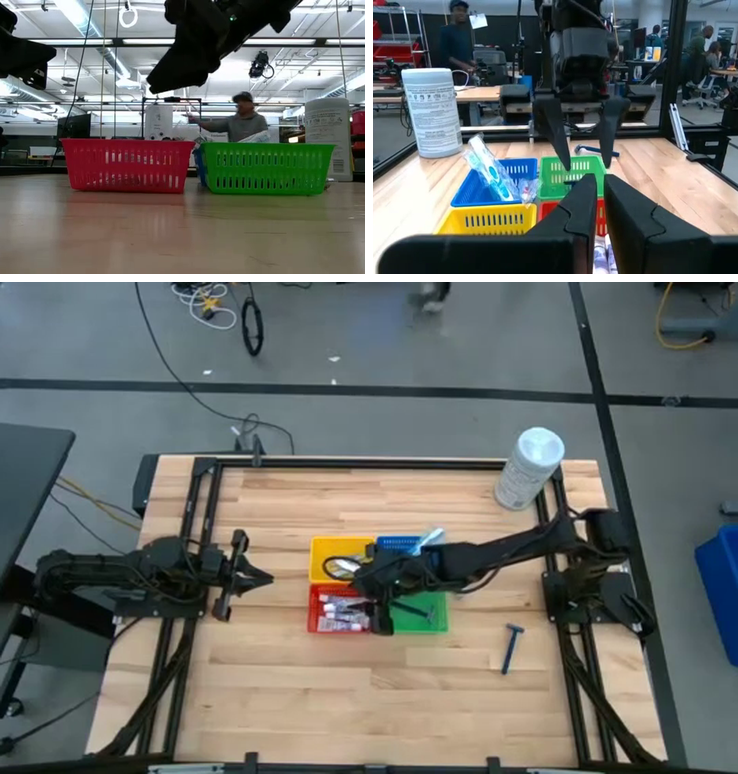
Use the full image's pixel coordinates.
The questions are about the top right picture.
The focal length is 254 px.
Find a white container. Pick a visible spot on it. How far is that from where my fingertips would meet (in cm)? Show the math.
Where the fingertips would meet: at (600, 188), depth ≈ 11.0 cm
White container: at (434, 111), depth ≈ 59.5 cm
Forward = object depth − fingertip depth = 59.5 − 11.0 = 48.5 cm
Right of the fingertips ≈ -34.9 cm
Down from the fingertips ≈ -9.5 cm
Distance = √(forward² + right² + down²) = √(48.5² + (-34.9)² + (-9.5)²) = 60.5 cm
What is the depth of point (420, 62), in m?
3.625
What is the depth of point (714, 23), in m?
4.148
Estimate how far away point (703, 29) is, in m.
4.091
